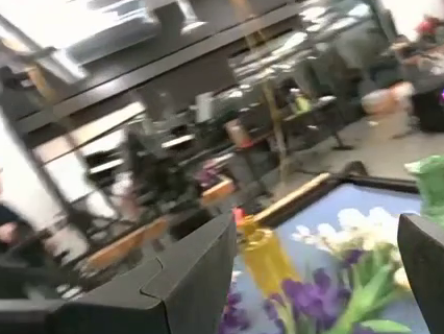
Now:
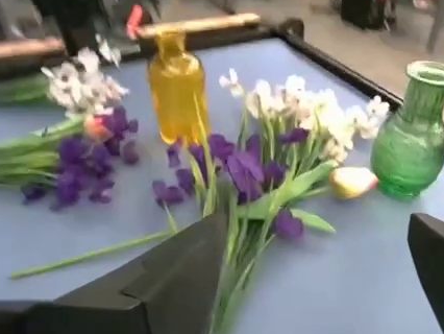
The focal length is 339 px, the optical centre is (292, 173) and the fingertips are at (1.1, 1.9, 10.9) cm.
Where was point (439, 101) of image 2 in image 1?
out of view
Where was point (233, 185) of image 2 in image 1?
[310, 317]
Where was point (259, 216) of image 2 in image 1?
out of view
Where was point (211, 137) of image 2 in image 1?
[283, 283]
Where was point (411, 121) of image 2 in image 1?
[437, 205]
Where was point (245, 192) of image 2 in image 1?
[319, 320]
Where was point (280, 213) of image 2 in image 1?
[355, 329]
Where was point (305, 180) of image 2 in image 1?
[370, 291]
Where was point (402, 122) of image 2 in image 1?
[430, 209]
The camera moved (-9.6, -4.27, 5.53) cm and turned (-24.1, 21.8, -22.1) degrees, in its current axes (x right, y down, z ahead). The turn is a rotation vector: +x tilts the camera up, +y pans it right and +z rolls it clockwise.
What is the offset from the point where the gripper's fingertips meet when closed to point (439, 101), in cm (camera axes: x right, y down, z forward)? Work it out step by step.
In image 1: out of view, so can't triangulate
Depth ≈ 29.7 cm
Right of the camera = (x - centre x) * depth / focal length = (439 - 292) * 29.7 / 339 = 12.9 cm
Down from the camera = (y - centre y) * depth / focal length = (101 - 173) * 29.7 / 339 = -6.3 cm
Offset = (right, down, depth) - fingertips = (12.9, -6.3, 29.7) - (1.1, 1.9, 10.9) = (11.8, -8.2, 18.8) cm
Would closing now pinch that exact spot? no
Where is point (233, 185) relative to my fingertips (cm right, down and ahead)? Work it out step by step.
In image 1: (310, 317)
Lens distortion: small
With the camera's turn undone = (310, 317) rotated by (24.1, -21.8, 22.1) degrees = (153, 144)
Disparity in x = 153 - 233 = -80 px
Pixels from centre = 153 - 292 = -139 px
Depth = (focal length * move right - pixels from centre * move ahead) / disparity = (339 * (-9.6) - (-139) * 5.53) / (-80) = (-3254.4 - (-768.67)) / (-80) = -2485.73 / (-80) = 31.1 cm
Right of the camera = (x - centre x) * depth / focal length = (233 - 292) * 31.1 / 339 = -5.4 cm
Down from the camera = (y - centre y) * depth / focal length = (185 - 173) * 31.1 / 339 = 1.1 cm
Offset = (right, down, depth) - fingertips = (-5.4, 1.1, 31.1) - (1.1, 1.9, 10.9) = (-6.5, -0.8, 20.2) cm
Would closing now pinch that exact spot? no
